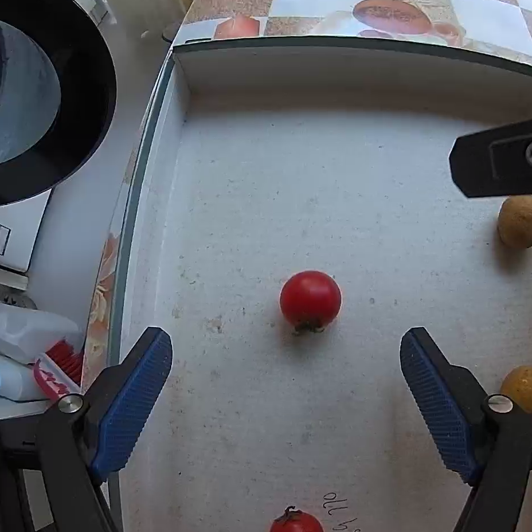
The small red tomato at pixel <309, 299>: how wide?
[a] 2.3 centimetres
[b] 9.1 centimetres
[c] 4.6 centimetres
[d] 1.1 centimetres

[a]

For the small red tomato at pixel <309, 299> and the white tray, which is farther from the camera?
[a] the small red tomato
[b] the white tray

[b]

